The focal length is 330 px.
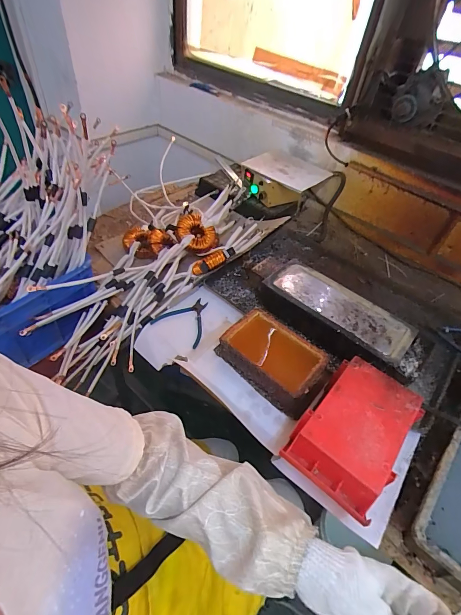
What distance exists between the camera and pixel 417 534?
0.48 metres

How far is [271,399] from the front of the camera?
65.6 cm

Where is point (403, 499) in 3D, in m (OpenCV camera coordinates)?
(0.307, 0.340, 0.579)

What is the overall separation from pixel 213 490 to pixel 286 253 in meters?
0.78

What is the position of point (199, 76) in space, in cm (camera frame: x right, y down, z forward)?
(-13.8, -101.6, 143.4)

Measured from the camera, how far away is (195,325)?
77.7 centimetres

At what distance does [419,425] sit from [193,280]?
599 mm

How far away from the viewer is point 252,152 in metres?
1.41

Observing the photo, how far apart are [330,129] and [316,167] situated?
13.1 cm

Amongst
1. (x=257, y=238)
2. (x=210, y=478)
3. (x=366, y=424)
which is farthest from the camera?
(x=257, y=238)

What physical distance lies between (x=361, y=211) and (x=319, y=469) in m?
0.93

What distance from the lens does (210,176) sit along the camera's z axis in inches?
48.45

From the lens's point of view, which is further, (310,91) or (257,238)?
(310,91)

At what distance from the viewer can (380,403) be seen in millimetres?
556

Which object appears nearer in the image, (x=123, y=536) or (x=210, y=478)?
(x=210, y=478)

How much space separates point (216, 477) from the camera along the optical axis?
1.208 feet

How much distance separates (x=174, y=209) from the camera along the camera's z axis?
103.1cm

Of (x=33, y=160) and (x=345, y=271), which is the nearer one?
(x=33, y=160)

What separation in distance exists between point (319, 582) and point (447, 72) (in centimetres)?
129.7

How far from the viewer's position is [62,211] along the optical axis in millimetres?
775

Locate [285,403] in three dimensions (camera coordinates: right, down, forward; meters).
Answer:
(0.109, 0.190, 0.645)

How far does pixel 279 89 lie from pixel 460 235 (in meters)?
0.79

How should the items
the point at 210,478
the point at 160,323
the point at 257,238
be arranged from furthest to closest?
the point at 257,238 > the point at 160,323 > the point at 210,478
